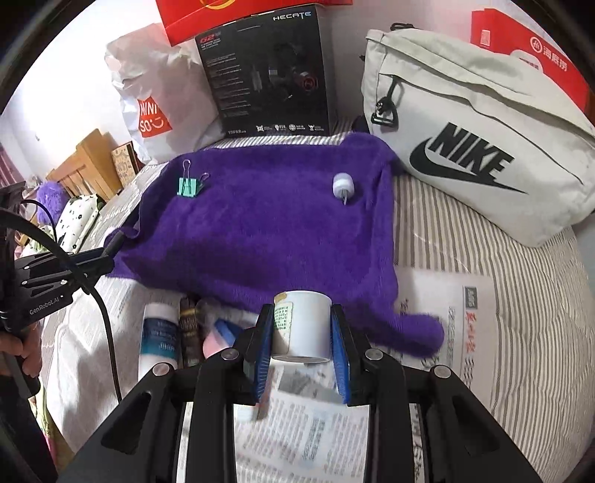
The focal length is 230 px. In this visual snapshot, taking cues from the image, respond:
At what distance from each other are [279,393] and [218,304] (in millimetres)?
95

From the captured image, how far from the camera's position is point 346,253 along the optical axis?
206mm

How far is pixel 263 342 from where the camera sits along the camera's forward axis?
0.082 m

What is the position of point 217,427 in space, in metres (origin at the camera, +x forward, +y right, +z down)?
(0.042, -0.021, 0.044)

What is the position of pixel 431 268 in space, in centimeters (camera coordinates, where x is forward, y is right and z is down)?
(18.9, 12.1, 1.5)

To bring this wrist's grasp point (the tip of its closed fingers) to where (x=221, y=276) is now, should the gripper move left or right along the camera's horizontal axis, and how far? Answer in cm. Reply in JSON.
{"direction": "left", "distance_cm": 7.9}

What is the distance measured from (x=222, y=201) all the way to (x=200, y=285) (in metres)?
0.143

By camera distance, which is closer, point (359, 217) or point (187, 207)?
point (359, 217)

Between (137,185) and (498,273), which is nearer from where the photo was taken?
(498,273)

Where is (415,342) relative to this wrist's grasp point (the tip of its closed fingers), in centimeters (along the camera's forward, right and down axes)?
(0.6, 7.7, 2.5)

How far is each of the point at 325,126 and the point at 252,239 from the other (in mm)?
242

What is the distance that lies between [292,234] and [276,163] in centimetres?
12.3

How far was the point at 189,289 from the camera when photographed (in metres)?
0.188

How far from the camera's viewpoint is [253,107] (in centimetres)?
33.6

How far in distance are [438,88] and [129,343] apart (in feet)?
1.413

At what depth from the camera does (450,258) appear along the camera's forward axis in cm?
19.3

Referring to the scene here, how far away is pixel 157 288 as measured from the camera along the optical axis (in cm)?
21.8

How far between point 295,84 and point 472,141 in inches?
10.42

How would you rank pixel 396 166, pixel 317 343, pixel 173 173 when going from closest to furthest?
pixel 317 343 → pixel 396 166 → pixel 173 173

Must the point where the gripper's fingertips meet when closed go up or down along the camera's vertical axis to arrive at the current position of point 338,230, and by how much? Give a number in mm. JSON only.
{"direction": "up", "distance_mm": 58}

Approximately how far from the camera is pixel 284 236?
9.00 inches

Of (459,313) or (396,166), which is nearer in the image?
(459,313)

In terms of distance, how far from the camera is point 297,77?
274 millimetres

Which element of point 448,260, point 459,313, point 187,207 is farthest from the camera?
point 187,207

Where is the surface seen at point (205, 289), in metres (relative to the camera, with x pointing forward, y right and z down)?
(0.174, -0.079, 0.030)

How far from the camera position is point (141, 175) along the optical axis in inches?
15.94

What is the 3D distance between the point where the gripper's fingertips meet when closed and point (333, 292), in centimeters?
6.1
